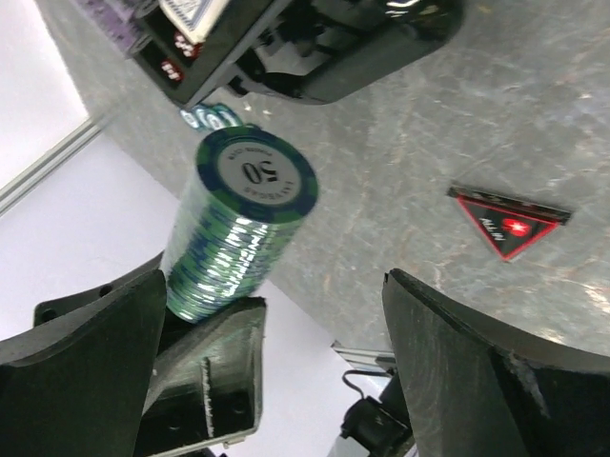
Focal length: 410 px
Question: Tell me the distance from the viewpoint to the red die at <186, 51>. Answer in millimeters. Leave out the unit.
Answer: 271

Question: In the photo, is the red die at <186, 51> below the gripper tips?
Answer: no

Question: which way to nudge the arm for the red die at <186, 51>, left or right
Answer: left

